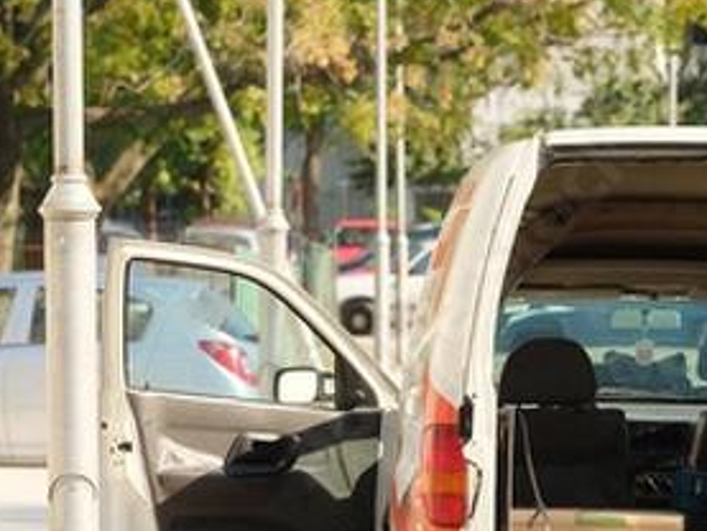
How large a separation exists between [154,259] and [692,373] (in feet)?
9.23

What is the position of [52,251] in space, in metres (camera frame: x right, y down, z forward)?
(-0.86, -0.04, 10.35)

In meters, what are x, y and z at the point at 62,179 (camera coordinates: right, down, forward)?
(-0.84, -0.25, 10.43)

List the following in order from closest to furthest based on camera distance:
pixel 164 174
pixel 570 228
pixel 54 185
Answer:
pixel 54 185 → pixel 570 228 → pixel 164 174

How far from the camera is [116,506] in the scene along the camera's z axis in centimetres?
1192

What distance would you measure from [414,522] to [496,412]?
467mm

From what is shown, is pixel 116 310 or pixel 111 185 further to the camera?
pixel 111 185

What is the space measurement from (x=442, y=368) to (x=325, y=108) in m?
33.5

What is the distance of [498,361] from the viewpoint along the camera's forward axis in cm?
1316

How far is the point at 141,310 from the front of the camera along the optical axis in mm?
23325

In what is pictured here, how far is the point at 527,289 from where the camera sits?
523 inches

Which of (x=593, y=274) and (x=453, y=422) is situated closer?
(x=453, y=422)

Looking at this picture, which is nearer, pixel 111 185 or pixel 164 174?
pixel 111 185

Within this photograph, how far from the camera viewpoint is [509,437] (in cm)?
1138

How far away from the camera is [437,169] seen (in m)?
76.7

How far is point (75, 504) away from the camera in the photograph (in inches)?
409

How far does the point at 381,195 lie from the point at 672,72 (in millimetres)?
26797

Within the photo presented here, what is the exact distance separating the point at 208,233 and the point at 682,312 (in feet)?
111

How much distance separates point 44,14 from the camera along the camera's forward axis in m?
37.4

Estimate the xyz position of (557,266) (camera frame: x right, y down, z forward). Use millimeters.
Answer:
(746, 4, 13138)

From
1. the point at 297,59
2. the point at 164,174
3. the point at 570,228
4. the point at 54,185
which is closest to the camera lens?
the point at 54,185

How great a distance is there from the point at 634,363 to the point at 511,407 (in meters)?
1.75

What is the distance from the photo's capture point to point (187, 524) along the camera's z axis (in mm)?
12015
